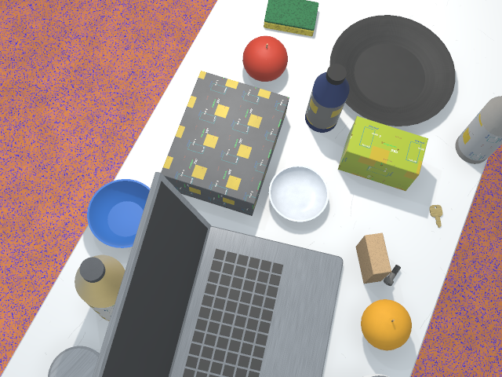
- What's the camera's distance to the bottle at (327, 99) in mm?
- Approximately 1021 mm.
- Find the depth of the key at (436, 214). (in mm)
- Approximately 1084 mm.
- What's the distance to the box at (383, 154) from the camera position in mm?
- Approximately 1032 mm.
- What's the z-distance of the spot at pixel (380, 131) from the camera in mm?
- Approximately 1046 mm.
- how far the bottle at (327, 99) from the spot at pixel (380, 131)
(in mm)
- Approximately 104 mm.
